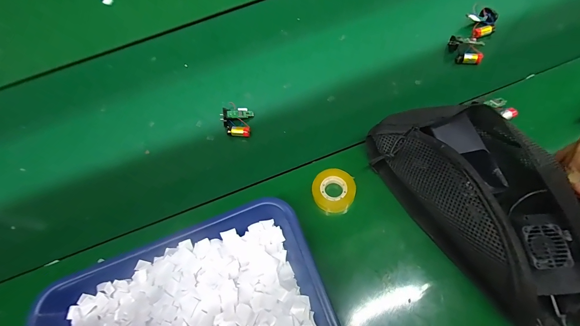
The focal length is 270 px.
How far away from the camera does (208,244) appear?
1.157 ft

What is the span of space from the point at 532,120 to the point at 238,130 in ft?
1.48

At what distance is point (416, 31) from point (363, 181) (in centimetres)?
44.1

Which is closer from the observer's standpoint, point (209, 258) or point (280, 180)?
point (209, 258)

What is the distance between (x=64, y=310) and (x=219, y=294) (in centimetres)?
20.9

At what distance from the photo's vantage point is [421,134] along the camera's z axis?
34.7cm

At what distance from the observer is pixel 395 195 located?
0.37 meters

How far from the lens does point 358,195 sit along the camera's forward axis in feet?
1.30

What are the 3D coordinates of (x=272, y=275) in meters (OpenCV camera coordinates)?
(-0.022, 0.138, 0.332)

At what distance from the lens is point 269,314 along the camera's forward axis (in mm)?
308

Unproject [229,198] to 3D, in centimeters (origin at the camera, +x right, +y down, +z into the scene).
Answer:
(-9.0, 5.2, 40.2)

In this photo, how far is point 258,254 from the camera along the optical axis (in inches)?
13.65

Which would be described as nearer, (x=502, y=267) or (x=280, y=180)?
(x=502, y=267)

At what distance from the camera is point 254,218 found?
1.187ft

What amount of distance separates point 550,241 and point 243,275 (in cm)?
32.3

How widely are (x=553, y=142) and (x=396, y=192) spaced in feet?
0.81

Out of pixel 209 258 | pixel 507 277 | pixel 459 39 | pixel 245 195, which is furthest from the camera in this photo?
pixel 459 39

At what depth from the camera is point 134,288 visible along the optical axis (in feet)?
1.12

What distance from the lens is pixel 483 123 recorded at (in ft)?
1.30

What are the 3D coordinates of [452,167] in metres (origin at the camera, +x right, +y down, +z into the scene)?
(0.191, 0.005, 0.319)

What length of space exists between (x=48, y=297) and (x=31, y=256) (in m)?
0.27

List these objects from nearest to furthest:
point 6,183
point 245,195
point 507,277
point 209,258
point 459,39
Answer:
point 507,277, point 209,258, point 245,195, point 459,39, point 6,183

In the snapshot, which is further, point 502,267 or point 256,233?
point 256,233
